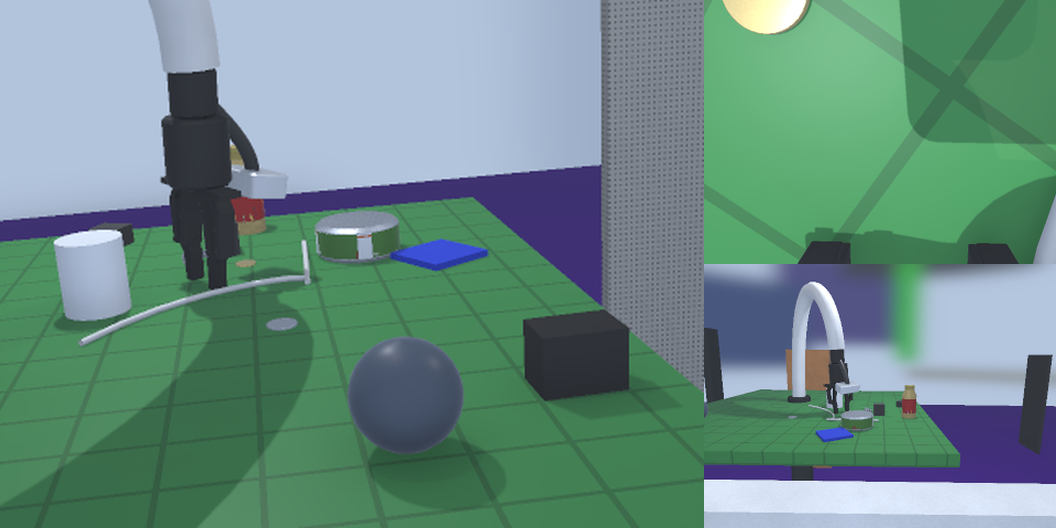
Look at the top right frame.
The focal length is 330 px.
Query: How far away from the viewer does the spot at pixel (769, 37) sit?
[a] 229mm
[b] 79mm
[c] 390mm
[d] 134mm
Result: [b]
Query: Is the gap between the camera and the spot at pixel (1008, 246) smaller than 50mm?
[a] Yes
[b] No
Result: [b]
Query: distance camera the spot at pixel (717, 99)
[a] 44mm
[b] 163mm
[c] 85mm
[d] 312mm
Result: [c]
